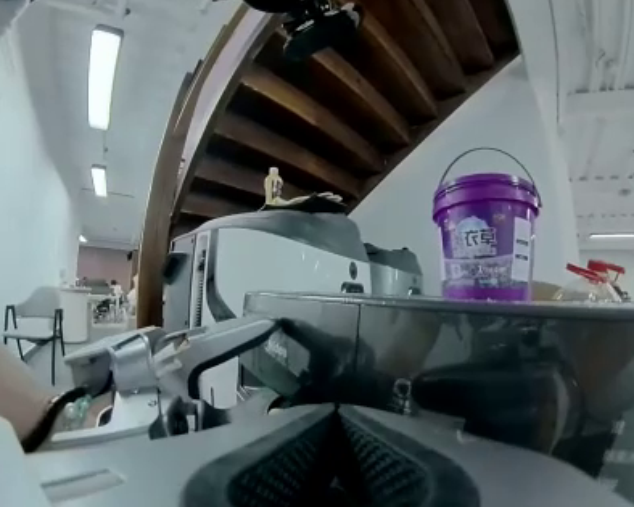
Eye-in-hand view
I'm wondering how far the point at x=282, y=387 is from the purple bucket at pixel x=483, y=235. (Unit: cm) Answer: 30.0
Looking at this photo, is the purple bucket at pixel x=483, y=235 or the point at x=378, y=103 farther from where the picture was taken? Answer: point at x=378, y=103
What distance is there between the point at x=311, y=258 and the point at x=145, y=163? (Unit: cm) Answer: 373.8
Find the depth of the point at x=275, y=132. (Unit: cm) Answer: 138.4
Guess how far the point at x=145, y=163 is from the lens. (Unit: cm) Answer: 308.2
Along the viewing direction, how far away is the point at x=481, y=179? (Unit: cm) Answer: 28.2
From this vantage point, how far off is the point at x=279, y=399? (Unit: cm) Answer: 20.0
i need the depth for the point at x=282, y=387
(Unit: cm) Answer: 20.1
